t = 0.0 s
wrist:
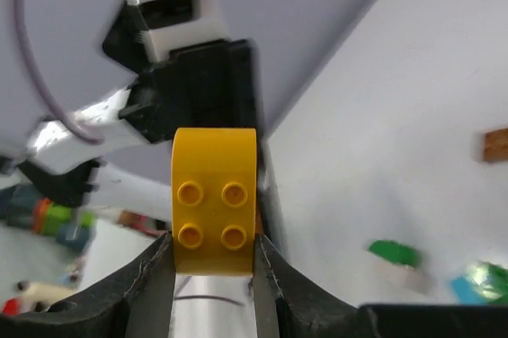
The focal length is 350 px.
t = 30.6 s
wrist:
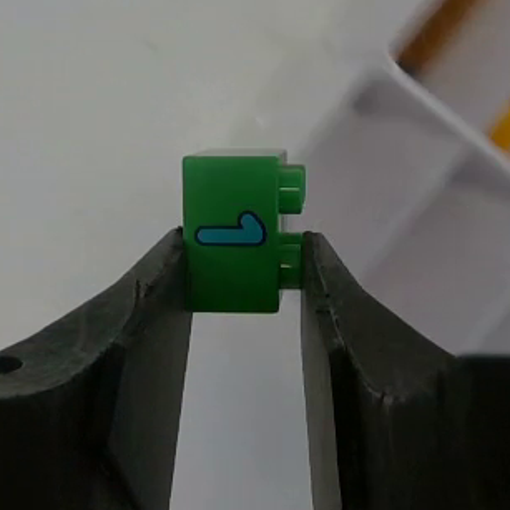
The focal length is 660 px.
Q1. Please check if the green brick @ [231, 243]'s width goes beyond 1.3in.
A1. no

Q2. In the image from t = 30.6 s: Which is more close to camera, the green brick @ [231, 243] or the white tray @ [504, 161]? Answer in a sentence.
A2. Of the green brick @ [231, 243] and the white tray @ [504, 161], the shallower in depth is the green brick.

